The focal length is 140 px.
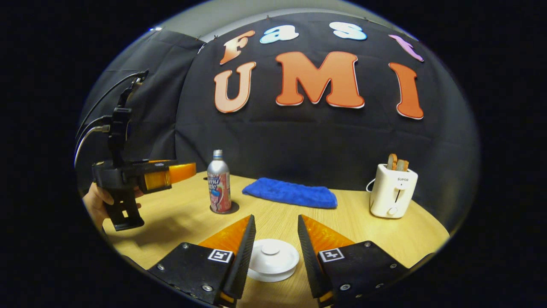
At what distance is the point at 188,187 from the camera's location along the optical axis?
0.545 metres

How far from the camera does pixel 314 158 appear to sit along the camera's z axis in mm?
567

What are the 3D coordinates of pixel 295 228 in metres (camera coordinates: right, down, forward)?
(0.053, 0.208, 0.309)

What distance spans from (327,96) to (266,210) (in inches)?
21.03

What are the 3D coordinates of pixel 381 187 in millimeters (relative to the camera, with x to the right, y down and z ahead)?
(314, 99, 305)

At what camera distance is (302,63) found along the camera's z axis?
47.9 cm

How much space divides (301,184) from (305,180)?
29 millimetres

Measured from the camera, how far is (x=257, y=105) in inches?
24.25

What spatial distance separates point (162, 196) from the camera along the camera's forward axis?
0.415 metres

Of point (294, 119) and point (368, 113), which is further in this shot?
point (294, 119)

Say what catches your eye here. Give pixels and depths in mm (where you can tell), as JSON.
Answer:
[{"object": "white teacup lid", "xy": [272, 258]}, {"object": "bottle", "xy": [219, 181], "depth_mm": 343}, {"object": "white toaster", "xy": [393, 192]}, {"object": "blue folded towel", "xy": [288, 193], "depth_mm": 511}, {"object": "wooden table", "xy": [367, 226], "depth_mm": 267}]

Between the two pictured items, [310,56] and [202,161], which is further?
[202,161]

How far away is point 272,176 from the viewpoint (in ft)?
2.188

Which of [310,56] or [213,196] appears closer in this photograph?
[213,196]

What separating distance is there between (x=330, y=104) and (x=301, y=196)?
424mm

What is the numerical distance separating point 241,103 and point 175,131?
0.623 metres

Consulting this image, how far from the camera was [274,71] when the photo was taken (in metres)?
0.546

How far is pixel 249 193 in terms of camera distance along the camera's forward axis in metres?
0.520
